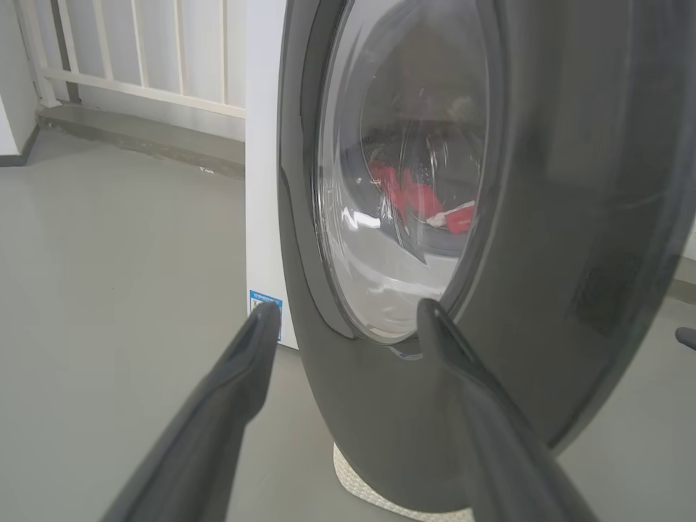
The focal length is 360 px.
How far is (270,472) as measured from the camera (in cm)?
51.1

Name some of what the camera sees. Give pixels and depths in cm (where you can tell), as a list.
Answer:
- white railing (159, 94): 125.4 cm
- door (572, 218)

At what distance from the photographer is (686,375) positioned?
93.3cm

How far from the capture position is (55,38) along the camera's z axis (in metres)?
1.20

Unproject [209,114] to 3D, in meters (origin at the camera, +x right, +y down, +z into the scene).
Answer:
(-0.503, -0.531, 1.297)

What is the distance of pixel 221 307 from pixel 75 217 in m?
0.51

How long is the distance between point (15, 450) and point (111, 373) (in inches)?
6.22

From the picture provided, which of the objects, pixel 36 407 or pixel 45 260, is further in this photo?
pixel 45 260

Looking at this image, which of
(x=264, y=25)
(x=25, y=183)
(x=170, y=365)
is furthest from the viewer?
(x=25, y=183)

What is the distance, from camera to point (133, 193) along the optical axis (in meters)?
1.06

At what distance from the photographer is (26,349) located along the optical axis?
0.58 m

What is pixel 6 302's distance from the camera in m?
0.65

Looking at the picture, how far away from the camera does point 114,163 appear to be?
47.25 inches

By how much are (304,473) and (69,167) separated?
3.896 feet

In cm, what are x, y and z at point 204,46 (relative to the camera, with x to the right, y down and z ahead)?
(-46.2, -69.0, 114.9)

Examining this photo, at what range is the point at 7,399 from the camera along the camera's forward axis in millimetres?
504

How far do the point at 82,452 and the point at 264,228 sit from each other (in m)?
0.41

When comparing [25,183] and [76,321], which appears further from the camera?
[25,183]
